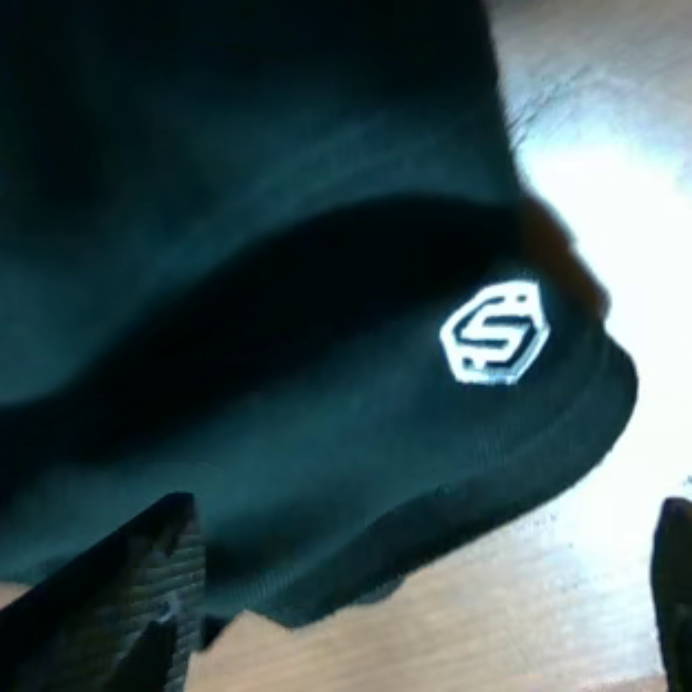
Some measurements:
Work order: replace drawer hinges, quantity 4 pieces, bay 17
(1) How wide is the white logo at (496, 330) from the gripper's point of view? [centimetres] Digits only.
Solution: 2.0
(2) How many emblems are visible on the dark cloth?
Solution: Just one
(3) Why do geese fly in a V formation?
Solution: Flying in a V helps geese save energy by using the lift from the bird ahead.
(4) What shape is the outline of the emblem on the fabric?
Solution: Roughly a hexagon
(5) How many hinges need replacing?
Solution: 4 pieces
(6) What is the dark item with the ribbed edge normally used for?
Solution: It looks like a piece of clothing, which is normally worn on the body.
